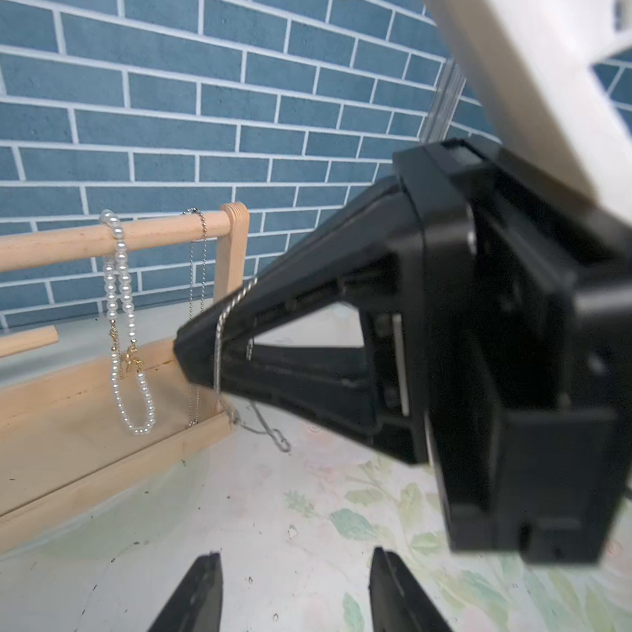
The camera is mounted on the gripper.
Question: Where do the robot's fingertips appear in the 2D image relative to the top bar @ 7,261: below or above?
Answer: below

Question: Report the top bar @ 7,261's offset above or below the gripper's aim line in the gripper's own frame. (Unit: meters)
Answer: up 0.041 meters

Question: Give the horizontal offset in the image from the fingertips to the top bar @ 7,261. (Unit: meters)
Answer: left 0.144 meters

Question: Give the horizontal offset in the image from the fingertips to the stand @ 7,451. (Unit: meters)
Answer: left 0.289 meters

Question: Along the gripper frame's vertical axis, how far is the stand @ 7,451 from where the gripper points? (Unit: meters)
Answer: down 0.166 meters

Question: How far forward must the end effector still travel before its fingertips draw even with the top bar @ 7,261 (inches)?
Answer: about 4.8 inches

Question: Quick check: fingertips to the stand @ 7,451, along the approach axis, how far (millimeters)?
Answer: about 227 millimeters

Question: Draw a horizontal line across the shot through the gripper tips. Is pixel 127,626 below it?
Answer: yes

